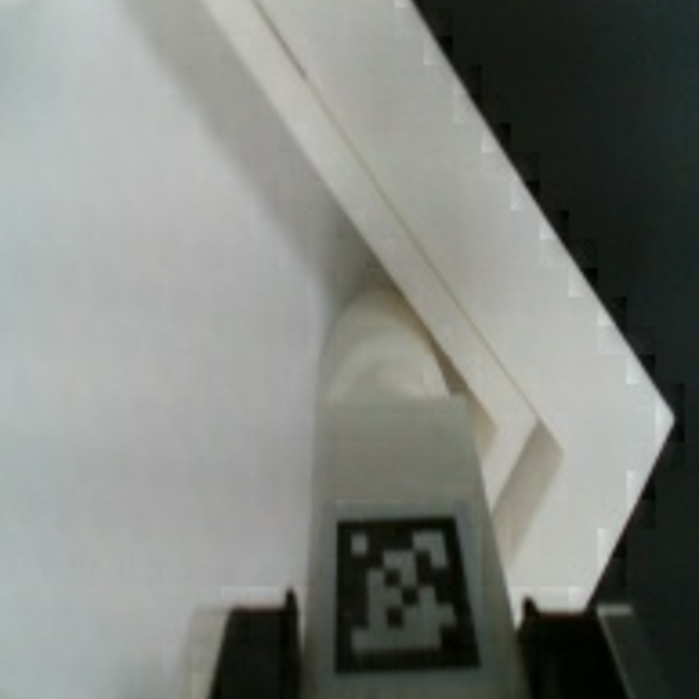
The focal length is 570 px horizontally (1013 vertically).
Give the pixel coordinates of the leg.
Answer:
(403, 530)

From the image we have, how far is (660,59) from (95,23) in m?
0.14

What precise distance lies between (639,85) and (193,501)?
0.439 ft

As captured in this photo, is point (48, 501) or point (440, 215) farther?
point (48, 501)

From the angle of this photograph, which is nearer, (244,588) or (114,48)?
(114,48)

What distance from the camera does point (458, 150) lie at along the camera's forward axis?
0.12 metres

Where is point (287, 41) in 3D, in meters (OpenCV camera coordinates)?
(-0.013, -0.035, 0.117)

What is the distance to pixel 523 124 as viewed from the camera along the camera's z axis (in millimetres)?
148

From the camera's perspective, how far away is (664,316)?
0.16 m

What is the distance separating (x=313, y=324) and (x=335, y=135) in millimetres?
38

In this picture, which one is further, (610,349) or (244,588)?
(244,588)

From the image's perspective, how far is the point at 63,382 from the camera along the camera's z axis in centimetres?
15.1

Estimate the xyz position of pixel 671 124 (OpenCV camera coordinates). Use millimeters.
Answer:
(86, -34, 150)

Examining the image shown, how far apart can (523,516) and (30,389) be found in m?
0.13

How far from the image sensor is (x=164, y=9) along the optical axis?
0.14 metres

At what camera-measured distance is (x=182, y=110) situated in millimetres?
142

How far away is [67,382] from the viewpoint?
15.1cm

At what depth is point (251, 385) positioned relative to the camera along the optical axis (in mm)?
153
